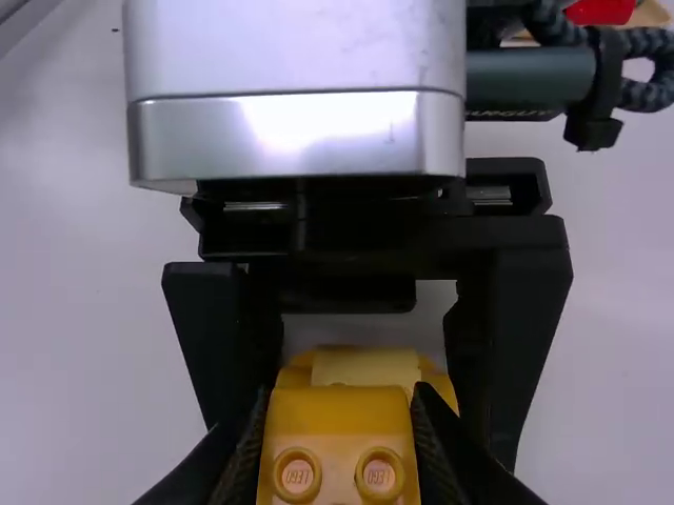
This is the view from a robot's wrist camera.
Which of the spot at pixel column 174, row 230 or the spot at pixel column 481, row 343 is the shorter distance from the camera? the spot at pixel column 481, row 343
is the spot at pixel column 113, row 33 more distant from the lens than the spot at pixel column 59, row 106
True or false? true
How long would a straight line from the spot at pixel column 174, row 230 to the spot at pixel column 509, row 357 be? roughly 0.166m
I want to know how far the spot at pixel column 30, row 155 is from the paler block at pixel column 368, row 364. roughly 0.244m
